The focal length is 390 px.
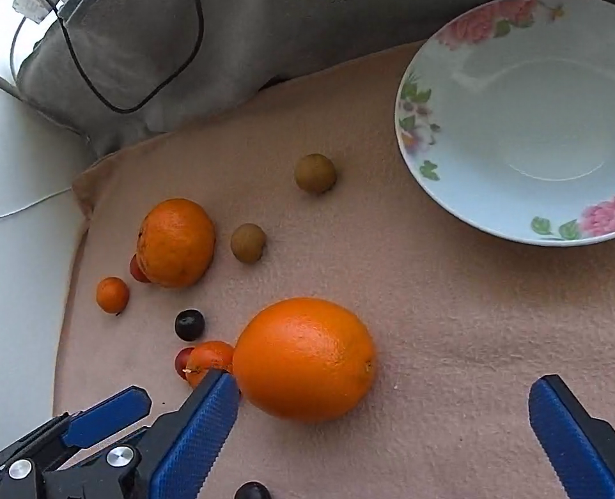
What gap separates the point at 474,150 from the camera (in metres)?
0.200

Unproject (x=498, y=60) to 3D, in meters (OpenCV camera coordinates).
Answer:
(0.115, -0.123, 0.207)

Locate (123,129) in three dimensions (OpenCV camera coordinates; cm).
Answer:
(-23.4, -14.9, 43.9)

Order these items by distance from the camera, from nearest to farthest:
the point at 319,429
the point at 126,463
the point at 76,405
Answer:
the point at 126,463 < the point at 319,429 < the point at 76,405

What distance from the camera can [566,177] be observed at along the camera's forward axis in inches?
6.65

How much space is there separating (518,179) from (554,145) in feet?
0.102

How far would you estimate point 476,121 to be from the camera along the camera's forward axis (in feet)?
0.678

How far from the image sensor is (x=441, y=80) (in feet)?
0.711

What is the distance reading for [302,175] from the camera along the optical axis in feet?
0.833

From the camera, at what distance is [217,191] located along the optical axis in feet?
1.094

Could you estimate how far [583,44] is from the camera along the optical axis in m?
0.173

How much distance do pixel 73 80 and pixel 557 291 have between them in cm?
46.6

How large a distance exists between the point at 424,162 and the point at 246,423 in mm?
194

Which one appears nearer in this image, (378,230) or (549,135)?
(549,135)

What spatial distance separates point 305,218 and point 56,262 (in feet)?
1.269

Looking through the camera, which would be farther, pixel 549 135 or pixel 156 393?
pixel 156 393

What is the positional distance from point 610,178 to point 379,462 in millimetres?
190

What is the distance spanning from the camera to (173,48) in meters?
0.285

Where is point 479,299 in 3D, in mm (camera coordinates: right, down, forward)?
(86, 25, 183)

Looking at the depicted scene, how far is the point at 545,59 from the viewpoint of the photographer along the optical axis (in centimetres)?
19.2

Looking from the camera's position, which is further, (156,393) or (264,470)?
(156,393)

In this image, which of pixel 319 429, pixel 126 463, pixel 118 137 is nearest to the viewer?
pixel 126 463

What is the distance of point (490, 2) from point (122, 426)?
34.3 cm
